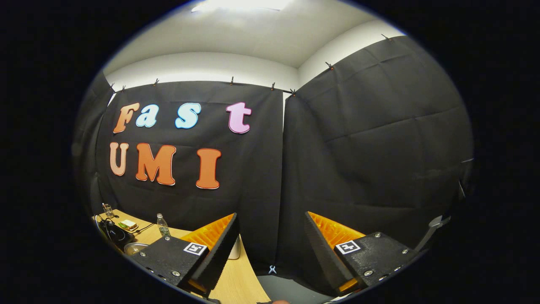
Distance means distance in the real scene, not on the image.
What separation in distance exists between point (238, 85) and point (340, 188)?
1.126 meters

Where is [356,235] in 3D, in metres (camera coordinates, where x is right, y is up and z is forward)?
(0.073, -0.065, 0.081)

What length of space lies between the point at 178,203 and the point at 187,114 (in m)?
0.715

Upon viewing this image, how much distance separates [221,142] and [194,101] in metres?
0.449

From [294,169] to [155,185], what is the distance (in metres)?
0.996

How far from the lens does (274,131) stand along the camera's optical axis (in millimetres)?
1005

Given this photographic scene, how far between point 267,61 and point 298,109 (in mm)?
1898

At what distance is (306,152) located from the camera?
85.8cm

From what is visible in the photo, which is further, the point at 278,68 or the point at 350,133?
the point at 278,68

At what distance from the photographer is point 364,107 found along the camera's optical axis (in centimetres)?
48.3

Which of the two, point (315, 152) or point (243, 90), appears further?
point (243, 90)

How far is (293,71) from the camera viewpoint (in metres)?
2.049

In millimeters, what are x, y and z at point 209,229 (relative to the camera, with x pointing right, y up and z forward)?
(-53, -66, 105)

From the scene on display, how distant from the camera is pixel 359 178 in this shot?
0.507 meters

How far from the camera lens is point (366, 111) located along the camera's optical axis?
0.474 meters

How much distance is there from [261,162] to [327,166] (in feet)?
1.470

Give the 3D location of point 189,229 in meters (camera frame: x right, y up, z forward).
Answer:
(-0.551, -0.515, 0.767)

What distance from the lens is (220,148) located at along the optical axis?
2.947 ft

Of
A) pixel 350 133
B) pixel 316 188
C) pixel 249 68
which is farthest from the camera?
pixel 249 68

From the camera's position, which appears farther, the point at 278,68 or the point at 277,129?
the point at 278,68

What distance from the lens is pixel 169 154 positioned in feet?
2.537

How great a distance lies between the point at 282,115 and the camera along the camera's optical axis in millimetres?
1044

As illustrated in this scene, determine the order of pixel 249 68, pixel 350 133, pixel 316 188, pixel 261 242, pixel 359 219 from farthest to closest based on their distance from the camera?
pixel 249 68, pixel 261 242, pixel 316 188, pixel 350 133, pixel 359 219
